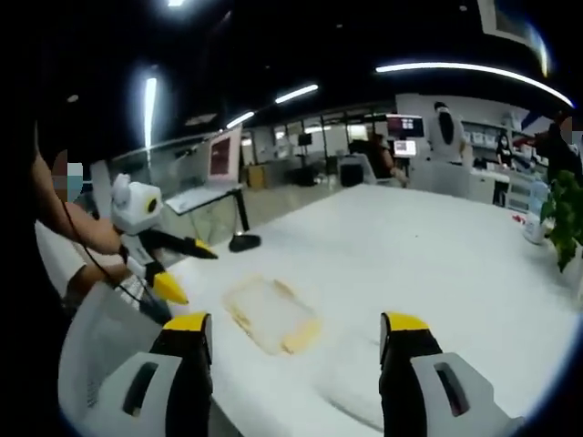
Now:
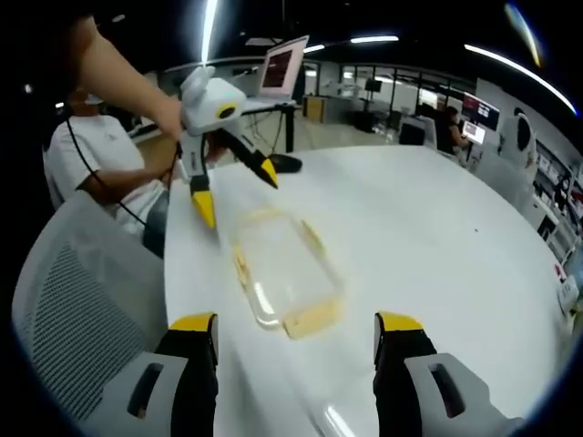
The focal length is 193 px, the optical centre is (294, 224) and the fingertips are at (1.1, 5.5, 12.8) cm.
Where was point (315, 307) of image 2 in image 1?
[302, 330]
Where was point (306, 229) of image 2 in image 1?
[277, 284]
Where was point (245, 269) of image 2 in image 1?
[246, 319]
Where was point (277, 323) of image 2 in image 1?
[279, 348]
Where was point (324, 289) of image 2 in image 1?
[303, 317]
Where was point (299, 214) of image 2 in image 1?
[270, 276]
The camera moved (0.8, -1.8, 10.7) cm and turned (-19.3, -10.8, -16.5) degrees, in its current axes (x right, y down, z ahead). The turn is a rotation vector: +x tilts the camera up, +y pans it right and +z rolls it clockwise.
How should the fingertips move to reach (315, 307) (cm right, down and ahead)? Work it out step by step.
Same point in image 1: (302, 330)
Lens distortion: too large to triangulate
Depth by eye ≈ 19.9 cm
Right of the camera ≈ 2.4 cm
Down from the camera ≈ 9.3 cm
From the fingertips = (right, down, depth) - fingertips = (2.4, 9.3, 19.9) - (1.1, 5.5, 12.8) = (1.3, 3.8, 7.1) cm
Between the fingers? no
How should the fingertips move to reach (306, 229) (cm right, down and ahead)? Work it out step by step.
Same point in image 1: (277, 284)
Lens distortion: too large to triangulate
Depth by eye ≈ 27.6 cm
Right of the camera = (x - centre x) · depth / focal length = (306 - 294) · 27.6 / 193 = 1.7 cm
Down from the camera = (y - centre y) · depth / focal length = (229 - 224) · 27.6 / 193 = 0.7 cm
From the fingertips = (right, down, depth) - fingertips = (1.7, 0.7, 27.6) - (1.1, 5.5, 12.8) = (0.6, -4.8, 14.8) cm
Between the fingers? no
